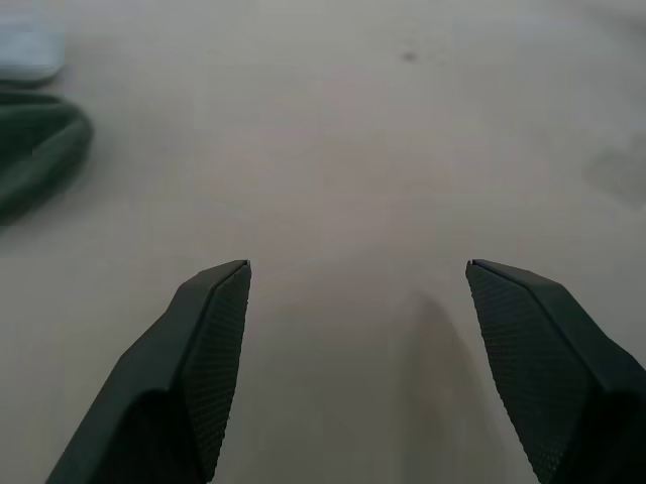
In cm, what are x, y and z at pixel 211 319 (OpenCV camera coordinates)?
(-1.9, 1.3, 6.9)

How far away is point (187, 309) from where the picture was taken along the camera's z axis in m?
0.070

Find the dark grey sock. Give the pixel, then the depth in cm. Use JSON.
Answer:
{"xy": [31, 150], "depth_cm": 13.3}

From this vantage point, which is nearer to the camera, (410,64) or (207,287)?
(207,287)

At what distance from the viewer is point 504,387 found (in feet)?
0.259

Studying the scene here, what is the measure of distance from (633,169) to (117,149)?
19.8cm

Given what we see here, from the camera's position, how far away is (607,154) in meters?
0.162

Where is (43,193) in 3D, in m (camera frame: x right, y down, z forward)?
(-0.090, -0.017, 0.125)

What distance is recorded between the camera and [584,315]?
0.221ft

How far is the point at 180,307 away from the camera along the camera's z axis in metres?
0.071

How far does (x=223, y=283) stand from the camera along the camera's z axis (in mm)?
81

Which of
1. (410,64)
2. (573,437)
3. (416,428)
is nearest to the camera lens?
(573,437)

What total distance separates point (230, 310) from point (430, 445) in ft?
0.159

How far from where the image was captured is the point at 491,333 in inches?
3.52

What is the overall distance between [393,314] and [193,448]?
0.186 ft

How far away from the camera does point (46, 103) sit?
0.141m

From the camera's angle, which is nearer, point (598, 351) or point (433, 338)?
point (598, 351)

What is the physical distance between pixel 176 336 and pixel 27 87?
0.531 ft
